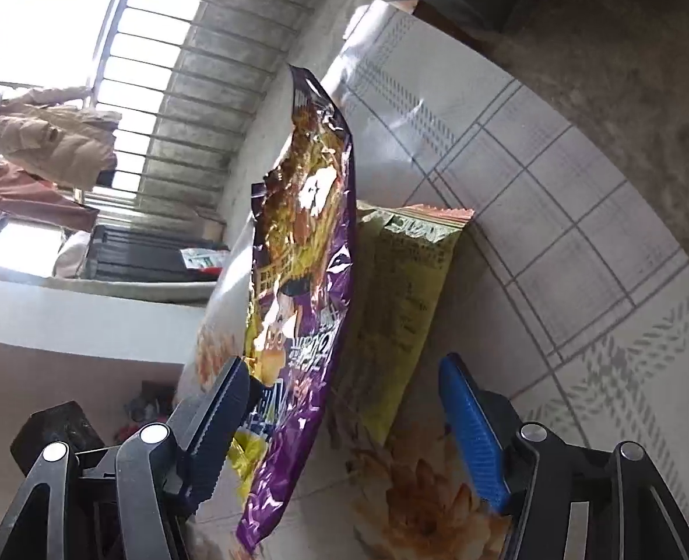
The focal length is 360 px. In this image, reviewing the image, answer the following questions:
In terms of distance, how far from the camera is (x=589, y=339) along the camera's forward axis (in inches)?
3.85

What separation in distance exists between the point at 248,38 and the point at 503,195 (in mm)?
2071

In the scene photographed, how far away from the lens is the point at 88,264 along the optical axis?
1.345 m

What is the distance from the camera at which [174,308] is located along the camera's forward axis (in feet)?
4.475

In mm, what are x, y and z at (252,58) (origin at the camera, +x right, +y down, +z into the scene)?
(-530, -1268, 1720)

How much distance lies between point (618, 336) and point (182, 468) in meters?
0.129

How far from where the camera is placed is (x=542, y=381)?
0.109 m

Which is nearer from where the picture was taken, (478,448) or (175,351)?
(478,448)

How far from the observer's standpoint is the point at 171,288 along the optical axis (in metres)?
1.379

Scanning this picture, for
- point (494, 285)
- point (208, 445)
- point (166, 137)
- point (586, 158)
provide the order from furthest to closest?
point (166, 137) > point (494, 285) > point (586, 158) > point (208, 445)

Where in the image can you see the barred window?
(137, 72)

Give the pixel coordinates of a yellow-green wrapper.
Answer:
(405, 311)

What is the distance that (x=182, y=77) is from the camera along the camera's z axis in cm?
166.0

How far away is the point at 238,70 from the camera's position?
175.3cm

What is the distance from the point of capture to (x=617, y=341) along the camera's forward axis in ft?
0.293

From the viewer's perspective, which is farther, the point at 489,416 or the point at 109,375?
the point at 109,375

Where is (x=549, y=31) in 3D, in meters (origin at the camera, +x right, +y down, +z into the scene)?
(0.396, -0.476, 0.477)

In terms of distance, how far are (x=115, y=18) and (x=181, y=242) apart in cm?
133.9

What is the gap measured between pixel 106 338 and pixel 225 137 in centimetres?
148.0
